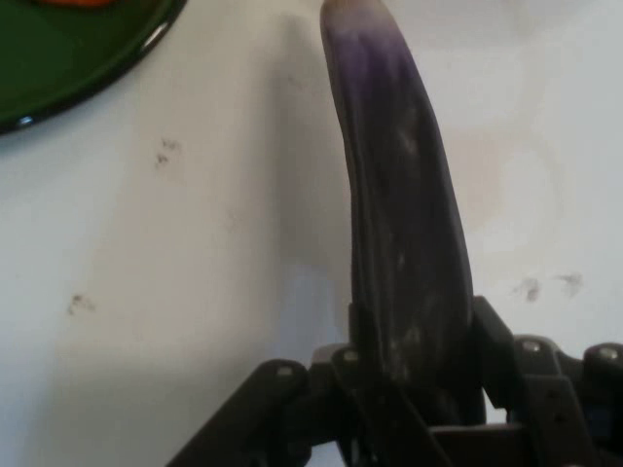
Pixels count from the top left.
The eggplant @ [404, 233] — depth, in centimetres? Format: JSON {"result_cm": 16.8}
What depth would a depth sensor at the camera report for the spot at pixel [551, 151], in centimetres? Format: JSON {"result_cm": 28.5}
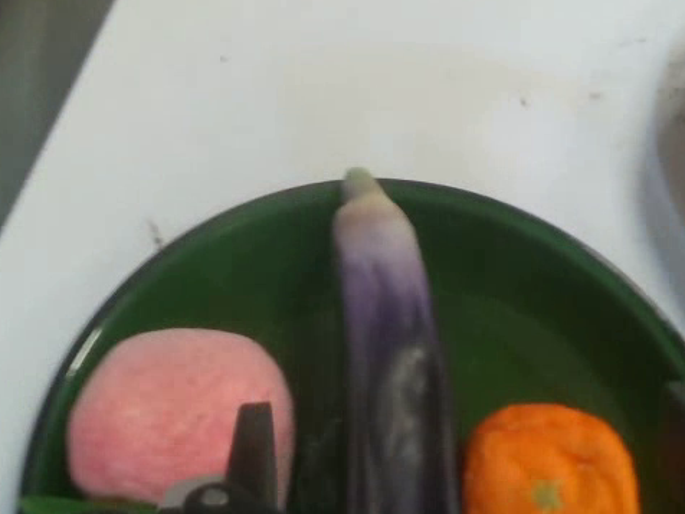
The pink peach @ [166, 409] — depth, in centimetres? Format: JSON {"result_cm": 24.0}
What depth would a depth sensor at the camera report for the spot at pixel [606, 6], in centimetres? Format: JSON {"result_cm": 39.1}
